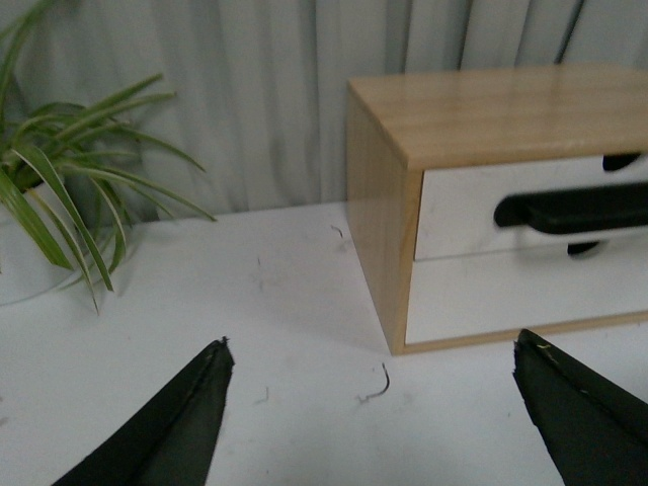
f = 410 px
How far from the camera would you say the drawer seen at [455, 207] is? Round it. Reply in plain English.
The z-distance from the camera to the drawer seen at [455, 207] is 30 centimeters.
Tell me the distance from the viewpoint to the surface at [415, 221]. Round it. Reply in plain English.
In this image, the depth of the surface at [415, 221] is roughly 31 centimeters.
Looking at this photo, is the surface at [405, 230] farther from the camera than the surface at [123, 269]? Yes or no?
no
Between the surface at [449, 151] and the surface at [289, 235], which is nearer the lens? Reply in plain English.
Weighing the surface at [289, 235] against the surface at [449, 151] for camera distance, the nearer is the surface at [449, 151].
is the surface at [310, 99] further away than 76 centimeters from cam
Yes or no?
no
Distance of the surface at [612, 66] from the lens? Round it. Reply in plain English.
From the viewpoint of this photo, the surface at [612, 66] is 50 centimeters away.
